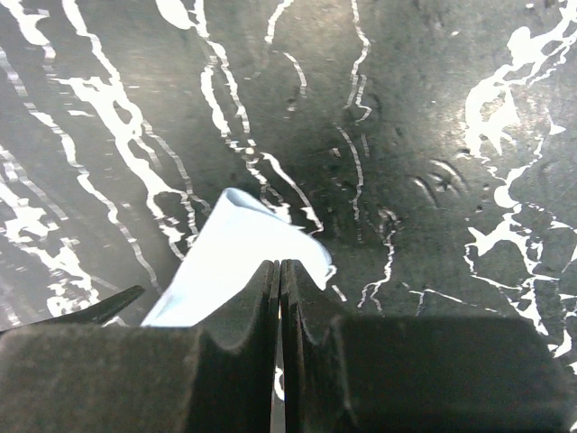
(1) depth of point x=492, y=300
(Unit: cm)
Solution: Close to 16.1 cm.
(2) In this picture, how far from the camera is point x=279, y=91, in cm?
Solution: I'd estimate 13.9 cm.
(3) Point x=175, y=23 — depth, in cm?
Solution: Roughly 13.6 cm from the viewpoint.
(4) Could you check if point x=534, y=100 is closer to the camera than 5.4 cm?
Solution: No
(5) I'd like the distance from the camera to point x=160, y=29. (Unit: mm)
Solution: 138 mm or so.
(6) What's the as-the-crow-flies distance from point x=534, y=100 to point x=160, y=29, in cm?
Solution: That's roughly 13.9 cm.
